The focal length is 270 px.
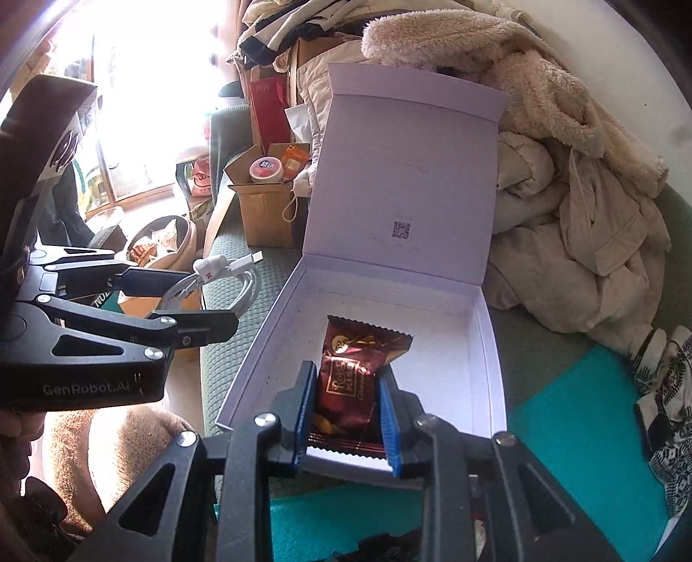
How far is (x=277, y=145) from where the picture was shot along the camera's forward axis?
45.0 centimetres

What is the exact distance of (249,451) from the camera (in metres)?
0.061

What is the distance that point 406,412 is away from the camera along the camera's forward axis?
0.084 meters

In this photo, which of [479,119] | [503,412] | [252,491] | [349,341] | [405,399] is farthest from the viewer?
[479,119]

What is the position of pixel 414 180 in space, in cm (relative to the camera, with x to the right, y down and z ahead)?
(8.3, -14.0, 28.6)

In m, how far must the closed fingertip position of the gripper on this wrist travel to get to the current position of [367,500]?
0.145

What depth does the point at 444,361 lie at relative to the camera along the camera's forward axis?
28.2cm

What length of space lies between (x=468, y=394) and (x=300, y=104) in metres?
0.562

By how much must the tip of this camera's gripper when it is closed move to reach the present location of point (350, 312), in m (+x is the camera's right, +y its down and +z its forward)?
(0.008, -0.019, 0.198)

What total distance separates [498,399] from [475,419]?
43 mm

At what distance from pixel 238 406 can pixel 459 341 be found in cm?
25.6

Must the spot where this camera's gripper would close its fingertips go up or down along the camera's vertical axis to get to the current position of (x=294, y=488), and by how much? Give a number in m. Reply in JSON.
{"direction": "down", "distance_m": 0.126}

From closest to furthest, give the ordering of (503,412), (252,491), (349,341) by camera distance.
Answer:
(252,491), (349,341), (503,412)

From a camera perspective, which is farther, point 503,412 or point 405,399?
point 503,412

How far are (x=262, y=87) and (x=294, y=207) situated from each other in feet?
2.103

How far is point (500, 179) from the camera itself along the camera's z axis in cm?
26.8

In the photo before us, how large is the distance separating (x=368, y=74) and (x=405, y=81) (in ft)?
0.150

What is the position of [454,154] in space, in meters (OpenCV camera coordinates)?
(0.136, -0.177, 0.273)

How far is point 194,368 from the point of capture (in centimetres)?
70.3

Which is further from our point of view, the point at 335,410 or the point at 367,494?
the point at 367,494

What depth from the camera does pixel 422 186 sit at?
286mm

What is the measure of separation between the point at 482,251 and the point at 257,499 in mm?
325

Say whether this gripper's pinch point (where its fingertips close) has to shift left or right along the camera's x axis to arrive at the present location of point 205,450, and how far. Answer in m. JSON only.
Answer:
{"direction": "left", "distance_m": 0.044}

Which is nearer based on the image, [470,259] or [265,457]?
[265,457]

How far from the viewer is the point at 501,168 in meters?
0.267

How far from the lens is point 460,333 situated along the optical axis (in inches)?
12.21

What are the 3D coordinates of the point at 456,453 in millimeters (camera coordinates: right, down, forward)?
(31, 43, 60)
